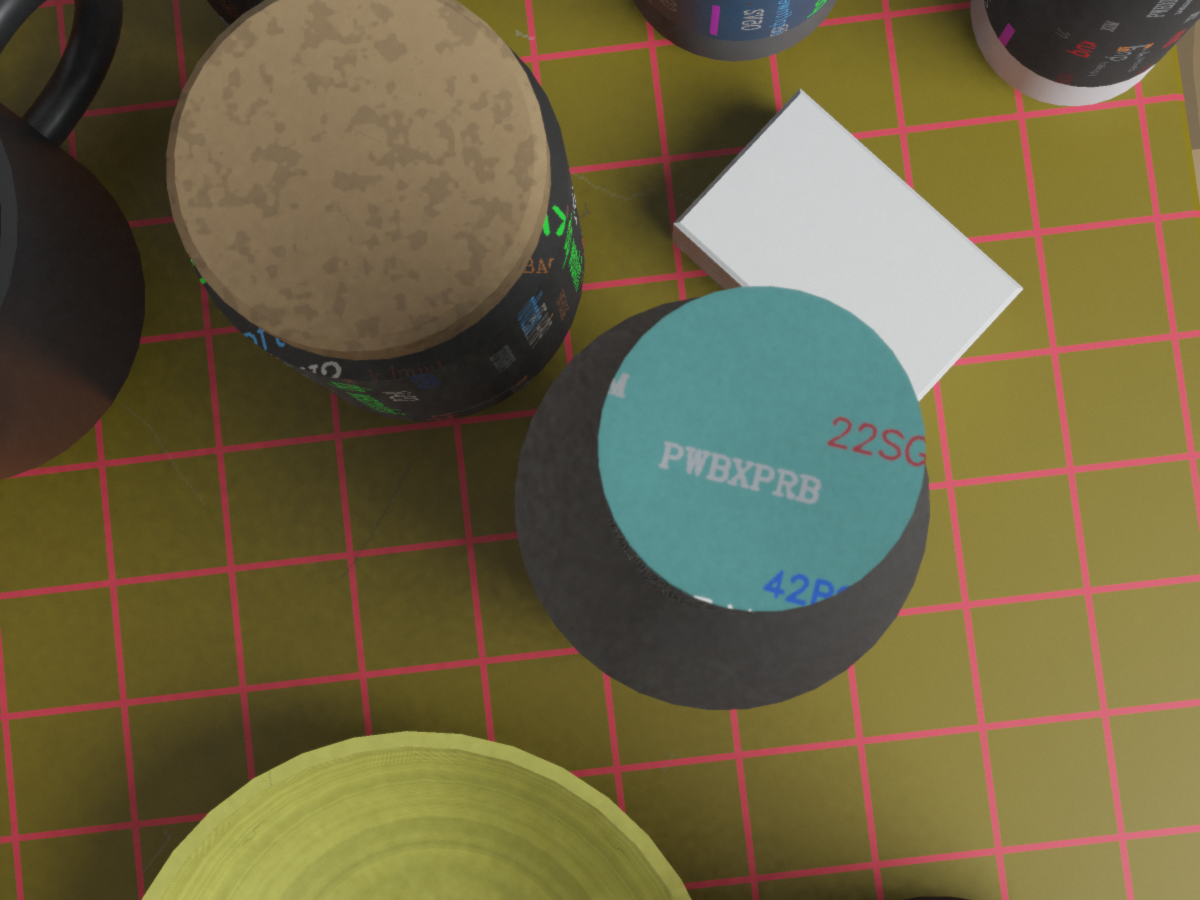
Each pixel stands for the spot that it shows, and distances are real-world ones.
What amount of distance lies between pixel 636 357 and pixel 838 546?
2.5cm

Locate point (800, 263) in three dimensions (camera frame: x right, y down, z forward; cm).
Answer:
(4.3, -4.0, 37.3)

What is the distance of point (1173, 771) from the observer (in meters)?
0.38

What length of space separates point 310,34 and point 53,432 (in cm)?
12.5

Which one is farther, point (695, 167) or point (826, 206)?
point (695, 167)

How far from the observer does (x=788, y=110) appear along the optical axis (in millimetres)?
376

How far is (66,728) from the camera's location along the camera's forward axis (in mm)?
392

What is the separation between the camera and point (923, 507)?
9.76 inches

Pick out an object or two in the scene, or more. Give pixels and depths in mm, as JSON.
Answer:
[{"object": "bottle", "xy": [726, 497], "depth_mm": 161}]

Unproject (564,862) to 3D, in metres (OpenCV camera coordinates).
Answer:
(-0.008, 0.088, 0.376)

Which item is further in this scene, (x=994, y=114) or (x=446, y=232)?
(x=994, y=114)

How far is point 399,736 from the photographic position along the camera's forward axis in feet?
1.15

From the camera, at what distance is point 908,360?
1.216 ft

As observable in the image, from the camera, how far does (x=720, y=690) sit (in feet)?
0.80

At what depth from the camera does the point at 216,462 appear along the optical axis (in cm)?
39.6

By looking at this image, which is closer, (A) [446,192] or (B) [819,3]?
(A) [446,192]

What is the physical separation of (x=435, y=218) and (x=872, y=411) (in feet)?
0.49

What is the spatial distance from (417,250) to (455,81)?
0.098 ft
